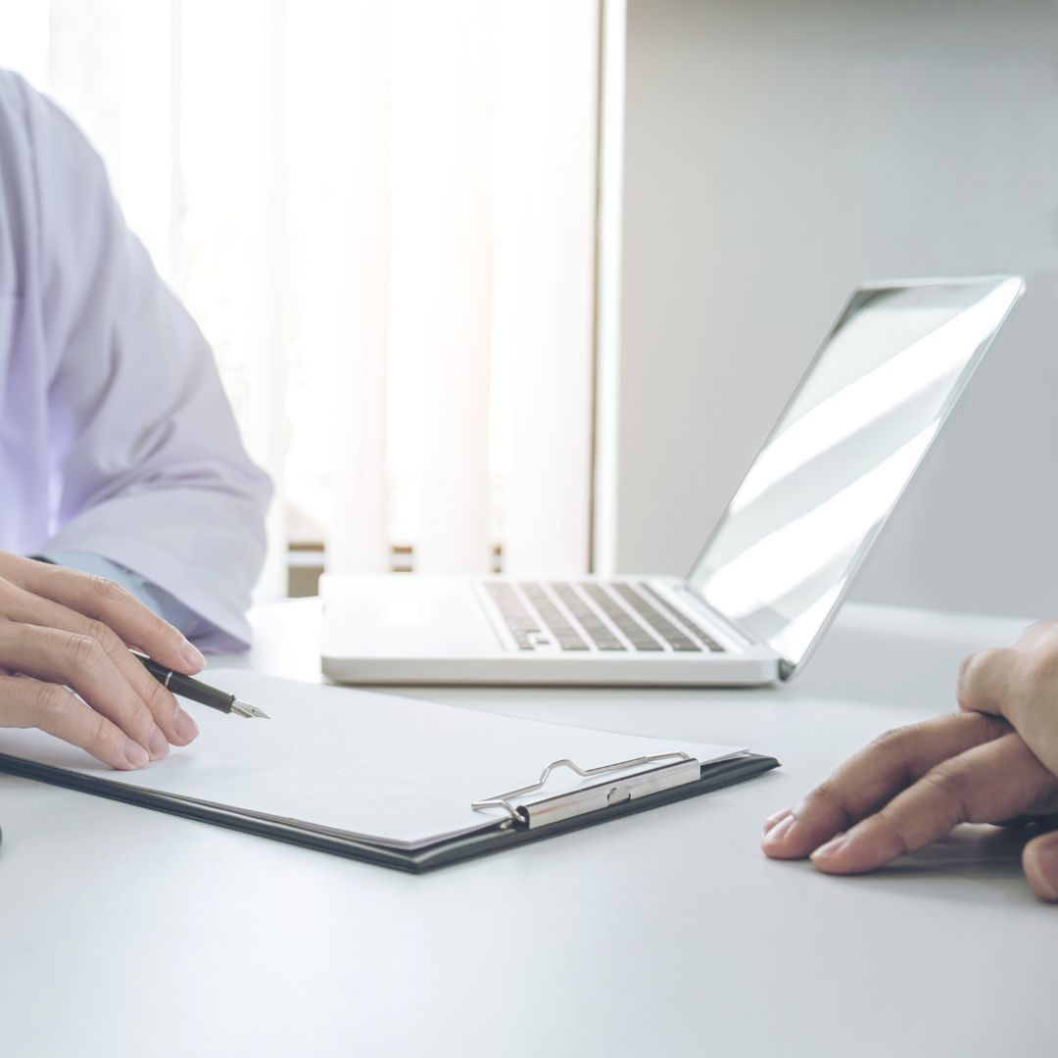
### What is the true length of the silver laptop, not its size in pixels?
41.0 cm

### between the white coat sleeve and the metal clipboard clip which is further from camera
the white coat sleeve

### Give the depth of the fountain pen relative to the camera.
76.8 cm

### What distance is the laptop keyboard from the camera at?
100.8 cm

